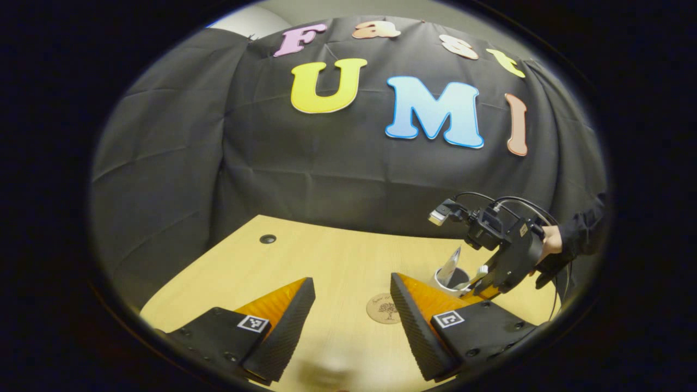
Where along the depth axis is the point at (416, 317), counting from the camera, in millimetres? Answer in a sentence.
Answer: The z-distance from the camera to the point at (416, 317) is 75 millimetres.
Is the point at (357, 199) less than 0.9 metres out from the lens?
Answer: yep
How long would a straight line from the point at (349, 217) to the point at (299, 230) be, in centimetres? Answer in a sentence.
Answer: Measured point to point, the point at (349, 217) and the point at (299, 230) are 21.7 centimetres apart.
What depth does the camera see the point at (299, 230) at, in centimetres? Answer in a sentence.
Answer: Relative to the camera, the point at (299, 230) sits at a depth of 65.1 centimetres.
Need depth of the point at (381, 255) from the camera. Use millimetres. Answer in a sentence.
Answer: The camera sees the point at (381, 255) at a depth of 537 millimetres.
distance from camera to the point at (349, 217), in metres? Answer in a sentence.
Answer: The point at (349, 217) appears at a camera distance of 0.738 metres.
